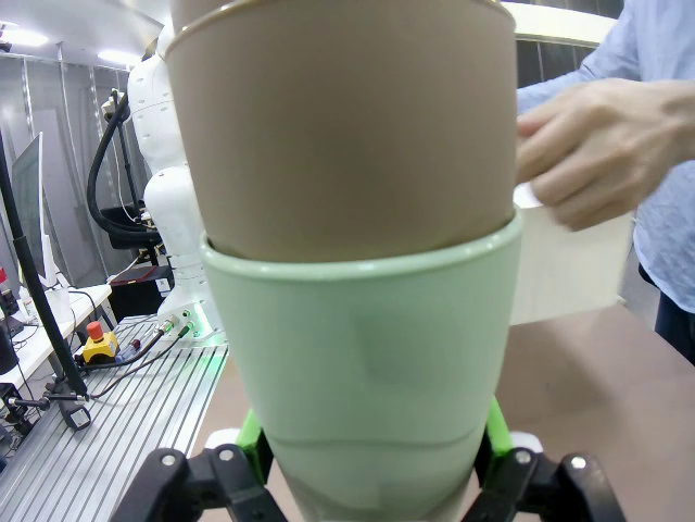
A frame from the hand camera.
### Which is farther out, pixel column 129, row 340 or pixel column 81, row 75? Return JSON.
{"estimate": "pixel column 81, row 75"}

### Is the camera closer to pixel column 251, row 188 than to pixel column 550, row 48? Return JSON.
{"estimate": true}

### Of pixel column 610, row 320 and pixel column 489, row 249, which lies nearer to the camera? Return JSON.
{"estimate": "pixel column 489, row 249"}

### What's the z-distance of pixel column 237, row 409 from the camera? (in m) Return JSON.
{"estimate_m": 0.428}

